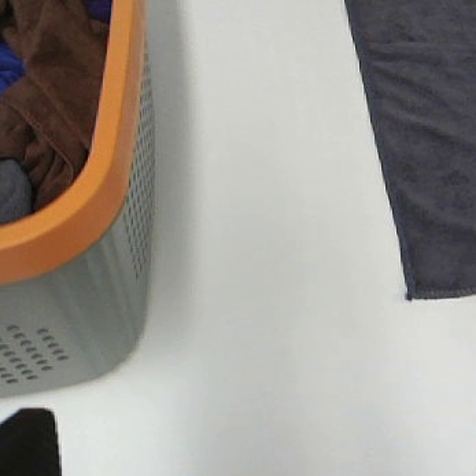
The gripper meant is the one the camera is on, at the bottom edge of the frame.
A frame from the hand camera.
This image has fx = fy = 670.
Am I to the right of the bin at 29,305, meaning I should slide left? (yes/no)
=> yes
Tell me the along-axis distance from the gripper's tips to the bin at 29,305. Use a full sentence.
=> The bin at 29,305 lies ahead of the gripper tips, along the gripper axis, by 6.4 in.
